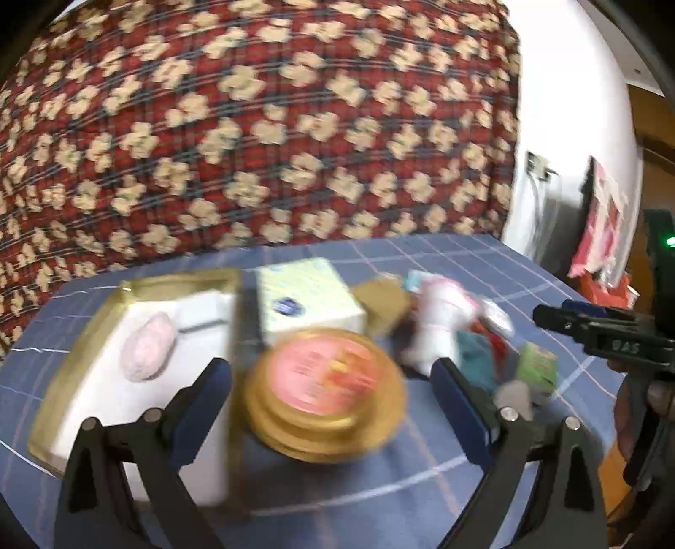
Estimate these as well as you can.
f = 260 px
Is the gold round tin at [325, 397] nearer the camera than the white sponge at [203, 315] is?

Yep

Next, the distance between the surface at [131, 179] and the pink fluffy puff at [148, 353]. Use inches.

13.7 inches

what is distance between the gold round tin at [325, 397] and the surface at [309, 133]
Use inches.

17.3 inches

Guess how far the yellow tissue box at [308, 300] is from the lens. Use inches.

9.7 inches

